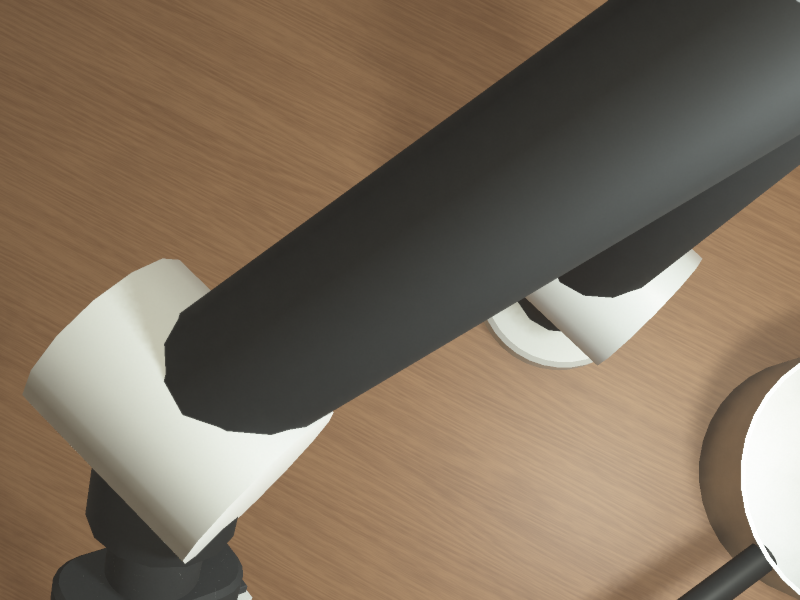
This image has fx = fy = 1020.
### What depth does the camera see point (629, 207) at?
(a) 36.7 centimeters (b) 77.8 centimeters (c) 17.3 centimeters (d) 164.9 centimeters
a

### need distance point (629, 207) to point (759, 533)
(a) 54.7 centimeters (b) 233.3 centimeters (c) 88.8 centimeters (d) 143.9 centimeters
a

### Which is the closer of the two, point (714, 194) or point (731, 530)?
(a) point (731, 530) (b) point (714, 194)
b

### What is the depth value of point (759, 533)?
(a) 139.5 centimeters (b) 82.2 centimeters
b

### Compute the norm of the vector from point (46, 249) to point (714, 194).
(a) 121.3 centimeters (b) 29.2 centimeters (c) 59.6 centimeters
c

### What depth would a depth sensor at the camera report for point (774, 483)?
(a) 46.7 centimeters (b) 82.8 centimeters (c) 26.3 centimeters (d) 146.8 centimeters
b

### How distant is point (774, 483) from point (260, 542)?
(a) 122.3 centimeters (b) 42.1 centimeters (c) 24.7 centimeters (d) 71.7 centimeters
b

### Find the distance between point (46, 249) and the camera.
(a) 86.3 centimeters (b) 41.6 centimeters
a

